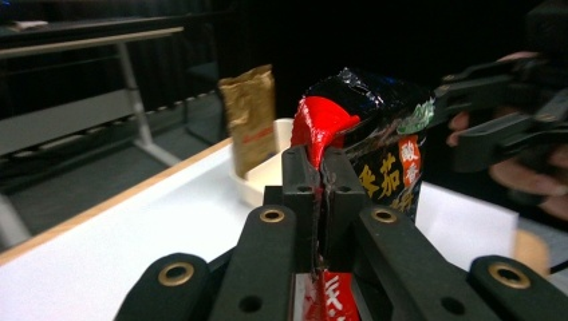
- How much distance separates the camera from the brown packet, in mm?
= 404
- Okay, and how long is the brown packet, in mm?
= 131
